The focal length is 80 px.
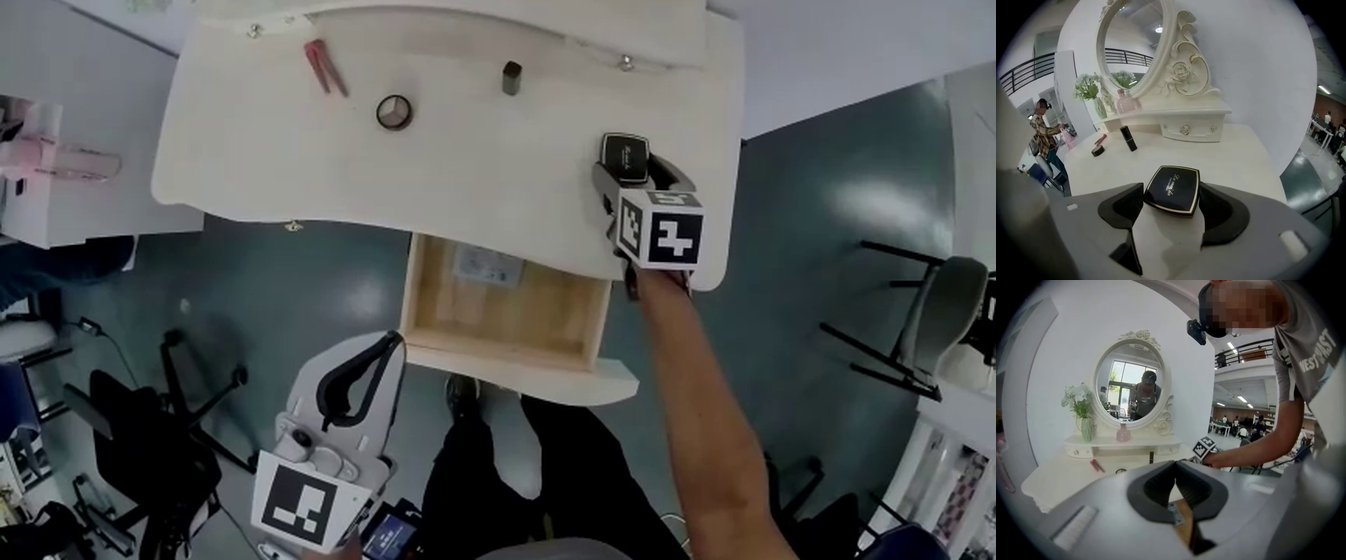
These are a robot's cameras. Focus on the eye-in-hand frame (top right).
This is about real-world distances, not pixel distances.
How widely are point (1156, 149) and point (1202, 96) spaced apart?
0.724 ft

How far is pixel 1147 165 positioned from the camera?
0.560 ft

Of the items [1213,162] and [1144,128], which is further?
[1144,128]

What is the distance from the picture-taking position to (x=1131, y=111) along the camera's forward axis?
0.313 m

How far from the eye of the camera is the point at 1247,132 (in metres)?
0.211

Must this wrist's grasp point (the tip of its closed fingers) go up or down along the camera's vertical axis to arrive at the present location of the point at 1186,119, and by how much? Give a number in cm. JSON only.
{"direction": "up", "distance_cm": 10.4}

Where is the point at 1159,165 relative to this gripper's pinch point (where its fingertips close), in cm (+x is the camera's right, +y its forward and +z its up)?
(-1.8, 5.9, 0.3)

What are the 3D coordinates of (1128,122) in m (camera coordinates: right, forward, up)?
(-0.252, 0.445, 0.112)

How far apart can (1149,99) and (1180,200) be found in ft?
1.199

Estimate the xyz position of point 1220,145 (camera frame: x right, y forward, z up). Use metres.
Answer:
(0.120, 0.184, -0.009)

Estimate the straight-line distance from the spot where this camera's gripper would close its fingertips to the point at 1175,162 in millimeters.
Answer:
63

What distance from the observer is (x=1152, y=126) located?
35.5 cm

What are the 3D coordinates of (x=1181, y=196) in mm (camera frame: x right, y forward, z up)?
(10, 76, -57)

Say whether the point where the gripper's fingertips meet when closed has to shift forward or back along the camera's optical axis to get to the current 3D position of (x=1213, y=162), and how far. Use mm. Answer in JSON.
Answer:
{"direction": "forward", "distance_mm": 44}

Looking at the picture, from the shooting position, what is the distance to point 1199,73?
7.97 inches

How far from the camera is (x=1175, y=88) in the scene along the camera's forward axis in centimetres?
25.9

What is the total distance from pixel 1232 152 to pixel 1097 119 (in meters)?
0.659

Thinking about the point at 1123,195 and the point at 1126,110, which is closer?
the point at 1123,195

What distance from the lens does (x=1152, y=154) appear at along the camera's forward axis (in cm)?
20.0

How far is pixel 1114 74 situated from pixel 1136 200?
58.9 cm

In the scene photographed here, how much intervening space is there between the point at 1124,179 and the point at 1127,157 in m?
0.070

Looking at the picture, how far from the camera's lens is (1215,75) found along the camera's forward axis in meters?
0.202

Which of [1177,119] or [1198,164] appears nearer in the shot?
[1198,164]

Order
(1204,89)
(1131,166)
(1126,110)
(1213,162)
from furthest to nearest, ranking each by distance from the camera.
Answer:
(1126,110) > (1204,89) > (1131,166) > (1213,162)

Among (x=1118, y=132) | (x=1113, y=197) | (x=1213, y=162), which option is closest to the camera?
(x=1113, y=197)

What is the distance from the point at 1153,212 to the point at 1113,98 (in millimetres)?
580

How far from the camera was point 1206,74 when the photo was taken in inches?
7.75
